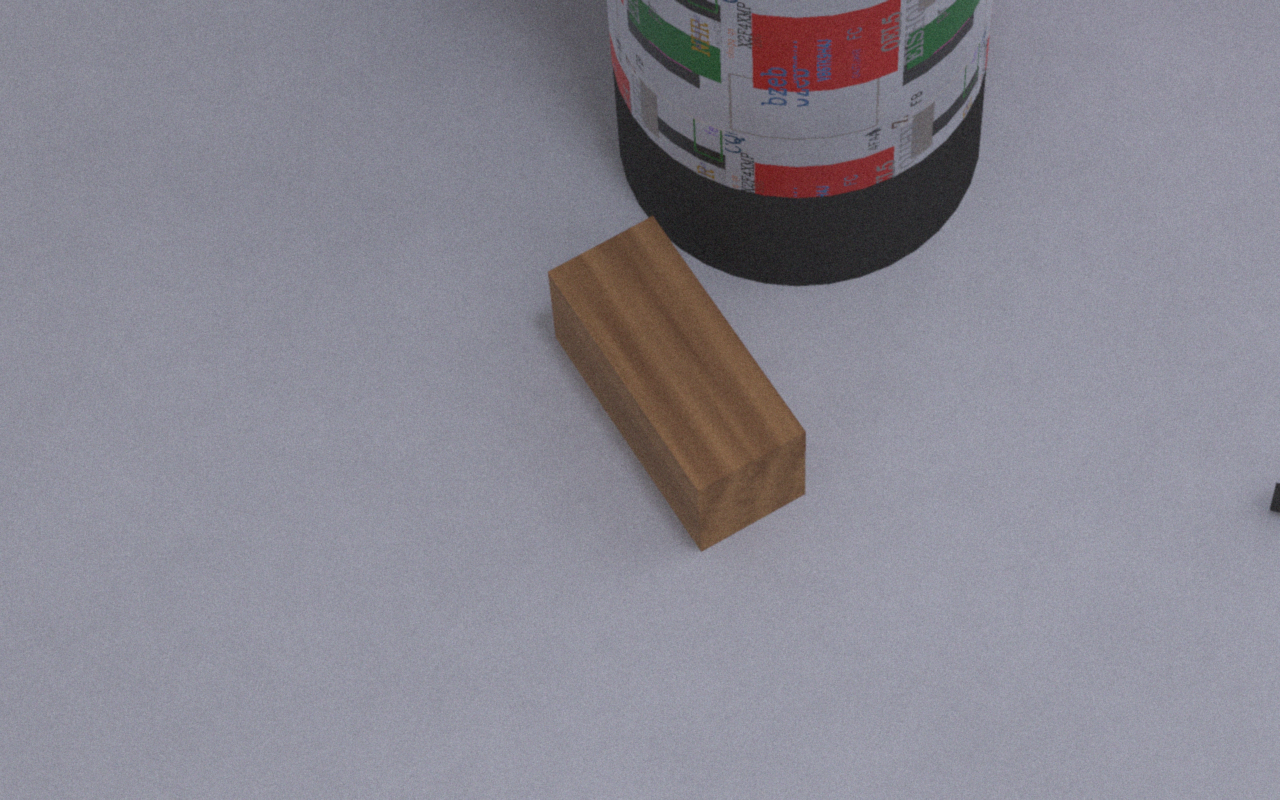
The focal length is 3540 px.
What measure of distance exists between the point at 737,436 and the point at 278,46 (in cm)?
17.3

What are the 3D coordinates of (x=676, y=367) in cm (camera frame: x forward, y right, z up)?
(79.5, 0.8, 0.7)

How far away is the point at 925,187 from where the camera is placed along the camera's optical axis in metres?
0.820

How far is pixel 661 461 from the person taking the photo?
79.8cm

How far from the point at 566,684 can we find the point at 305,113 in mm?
167

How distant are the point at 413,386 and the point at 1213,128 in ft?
0.666

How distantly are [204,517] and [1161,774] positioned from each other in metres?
0.225

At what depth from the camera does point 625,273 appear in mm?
807

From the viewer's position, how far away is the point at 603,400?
2.695ft

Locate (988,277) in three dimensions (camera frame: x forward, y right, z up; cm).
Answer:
(83.8, 8.2, 2.9)

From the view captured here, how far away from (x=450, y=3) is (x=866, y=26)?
166 millimetres

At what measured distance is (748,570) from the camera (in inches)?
31.66

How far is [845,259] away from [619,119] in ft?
0.207

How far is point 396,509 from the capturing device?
2.674ft

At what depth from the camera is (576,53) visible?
873mm

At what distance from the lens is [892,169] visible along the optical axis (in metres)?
0.803

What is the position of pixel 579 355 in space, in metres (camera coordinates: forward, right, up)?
(0.821, -0.014, 0.010)

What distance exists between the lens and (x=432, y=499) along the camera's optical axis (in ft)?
2.677
